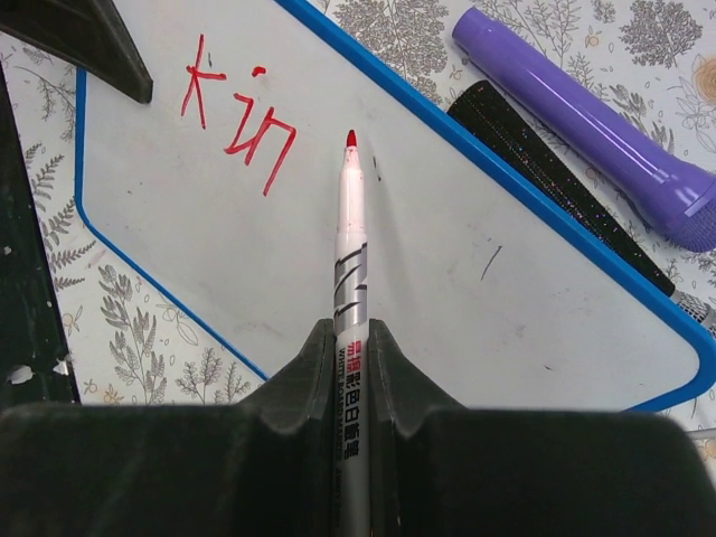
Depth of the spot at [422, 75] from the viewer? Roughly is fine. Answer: 33 cm
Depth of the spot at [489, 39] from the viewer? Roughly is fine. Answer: 31 cm
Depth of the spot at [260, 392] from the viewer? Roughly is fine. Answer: 8 cm
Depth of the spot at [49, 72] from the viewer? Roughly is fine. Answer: 33 cm
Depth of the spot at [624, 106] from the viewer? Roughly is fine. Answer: 33 cm
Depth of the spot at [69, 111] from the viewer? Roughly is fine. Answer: 33 cm
